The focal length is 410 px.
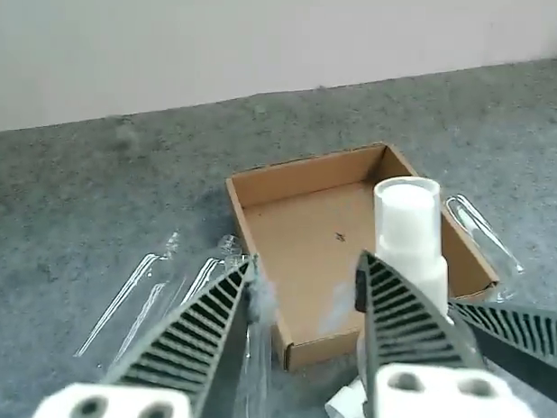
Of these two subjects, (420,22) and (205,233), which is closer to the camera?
(205,233)

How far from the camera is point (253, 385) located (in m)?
0.26

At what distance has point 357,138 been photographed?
1.429 ft

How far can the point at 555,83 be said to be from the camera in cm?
52.1

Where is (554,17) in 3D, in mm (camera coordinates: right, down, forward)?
(357, -247, 520)

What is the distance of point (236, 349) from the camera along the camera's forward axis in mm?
94

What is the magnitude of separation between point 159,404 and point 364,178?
1.109ft

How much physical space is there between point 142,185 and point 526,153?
388 mm

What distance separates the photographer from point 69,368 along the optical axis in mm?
268

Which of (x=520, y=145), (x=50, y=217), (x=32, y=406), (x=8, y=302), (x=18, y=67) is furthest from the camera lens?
(x=520, y=145)

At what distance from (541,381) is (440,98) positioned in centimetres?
42.3

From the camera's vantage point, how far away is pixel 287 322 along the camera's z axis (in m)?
0.29

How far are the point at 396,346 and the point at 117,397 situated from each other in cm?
5.7

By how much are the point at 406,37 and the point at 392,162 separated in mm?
208

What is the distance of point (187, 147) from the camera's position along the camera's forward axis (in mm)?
419

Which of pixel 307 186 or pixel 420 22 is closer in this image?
pixel 307 186

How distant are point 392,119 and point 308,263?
0.22m

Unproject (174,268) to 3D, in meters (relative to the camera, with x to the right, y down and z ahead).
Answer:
(-0.082, 0.046, 0.321)

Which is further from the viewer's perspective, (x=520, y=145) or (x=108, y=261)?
(x=520, y=145)

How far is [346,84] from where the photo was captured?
1.655 feet

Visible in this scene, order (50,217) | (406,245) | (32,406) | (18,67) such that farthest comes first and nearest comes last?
(18,67)
(50,217)
(32,406)
(406,245)

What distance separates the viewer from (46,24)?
372 millimetres

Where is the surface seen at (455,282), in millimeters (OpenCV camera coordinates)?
(133, 55, 307)
